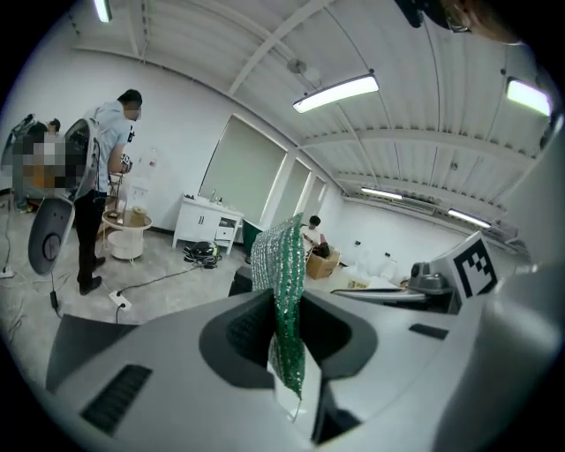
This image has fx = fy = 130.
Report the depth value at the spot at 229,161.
Roughly 2.33 metres

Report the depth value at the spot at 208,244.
Roughly 1.79 metres

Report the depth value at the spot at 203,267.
Roughly 1.58 metres

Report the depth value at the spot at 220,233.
Roughly 2.08 metres

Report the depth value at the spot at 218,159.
Roughly 2.18 metres

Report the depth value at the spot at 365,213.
Roughly 4.16 metres

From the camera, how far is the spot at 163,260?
Roughly 1.28 metres

